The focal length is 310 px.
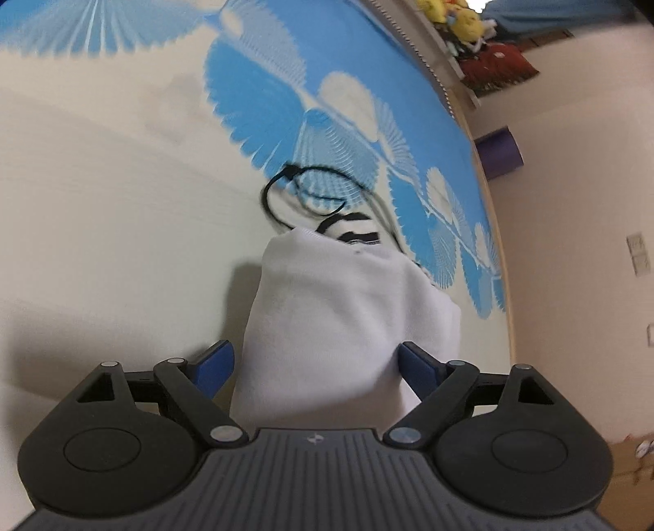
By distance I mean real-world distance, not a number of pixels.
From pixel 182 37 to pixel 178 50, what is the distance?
1.00 inches

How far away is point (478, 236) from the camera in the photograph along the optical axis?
807 millimetres

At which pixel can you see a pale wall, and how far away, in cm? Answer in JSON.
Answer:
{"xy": [572, 246], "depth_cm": 100.4}

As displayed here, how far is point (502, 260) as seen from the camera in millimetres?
875

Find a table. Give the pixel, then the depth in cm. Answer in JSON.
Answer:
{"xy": [489, 213], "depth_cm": 93.3}

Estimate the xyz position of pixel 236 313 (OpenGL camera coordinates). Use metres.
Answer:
(-0.058, -0.028, -0.203)

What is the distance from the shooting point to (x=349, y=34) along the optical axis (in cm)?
53.1

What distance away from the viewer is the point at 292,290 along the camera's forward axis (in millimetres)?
157

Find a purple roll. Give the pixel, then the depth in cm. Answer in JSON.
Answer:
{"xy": [500, 153], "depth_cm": 119.6}

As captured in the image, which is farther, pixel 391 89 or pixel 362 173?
pixel 391 89

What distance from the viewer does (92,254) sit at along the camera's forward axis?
0.137 meters

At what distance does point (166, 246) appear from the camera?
176 mm

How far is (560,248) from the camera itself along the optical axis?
104.5 centimetres

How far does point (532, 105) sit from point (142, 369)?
1.804 metres

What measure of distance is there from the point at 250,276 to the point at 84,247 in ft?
0.392

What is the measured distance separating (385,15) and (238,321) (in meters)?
1.300

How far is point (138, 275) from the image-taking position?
15.8 cm

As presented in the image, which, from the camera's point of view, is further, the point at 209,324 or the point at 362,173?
the point at 362,173

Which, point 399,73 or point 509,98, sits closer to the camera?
point 399,73

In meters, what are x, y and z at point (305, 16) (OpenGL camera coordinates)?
(-0.026, 0.468, -0.411)
